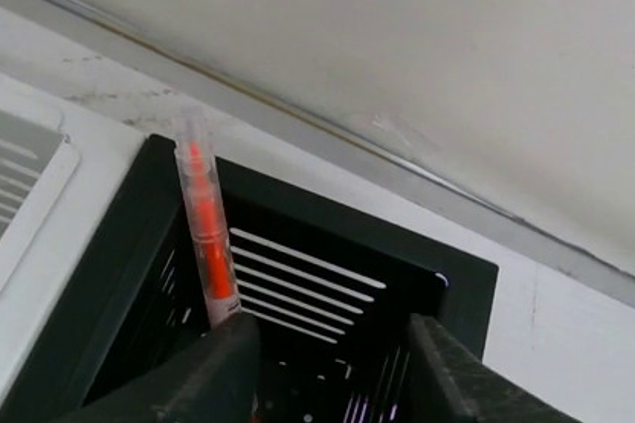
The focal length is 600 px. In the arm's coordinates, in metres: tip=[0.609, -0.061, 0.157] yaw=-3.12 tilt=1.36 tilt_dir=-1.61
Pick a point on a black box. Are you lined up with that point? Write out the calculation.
Black box: at (466, 289)
Spot straight below the gripper: (262, 420)
Offset right in the picture ~ 0.039 m
Offset up in the picture ~ 0.015 m
Picture right, in the arm's axes = (cos(yaw), sin(yaw)) = (cos(-3.12), sin(-3.12)) = (-1.000, -0.022)
Picture up, in the arm's axes = (-sin(yaw), cos(yaw)) = (0.022, -1.000)
Move = offset right * picture right + offset up * picture up = 0.039 * (-1.000, -0.022) + 0.015 * (0.022, -1.000) = (-0.039, -0.016) m
New position = tip + move = (0.609, -0.061) + (-0.039, -0.016) = (0.570, -0.077) m
Distance to move = sqrt((-0.039)**2 + (-0.016)**2) = 0.042 m
Lined up (within 0.02 m)? 0.042 >= 0.02, so no
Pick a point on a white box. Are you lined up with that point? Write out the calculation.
White box: at (32, 269)
Spot straight below the gripper: (262, 420)
Offset right in the picture ~ -0.071 m
Offset up in the picture ~ 0.009 m
Picture right, in the arm's axes = (cos(yaw), sin(yaw)) = (cos(-3.12), sin(-3.12)) = (-1.000, -0.022)
Picture up, in the arm's axes = (-sin(yaw), cos(yaw)) = (0.022, -1.000)
Move = offset right * picture right + offset up * picture up = -0.071 * (-1.000, -0.022) + 0.009 * (0.022, -1.000) = (0.071, -0.007) m
New position = tip + move = (0.609, -0.061) + (0.071, -0.007) = (0.680, -0.068) m
Distance to move = sqrt(0.071**2 + (-0.007)**2) = 0.071 m
Lined up (within 0.02 m)? 0.071 >= 0.02, so no
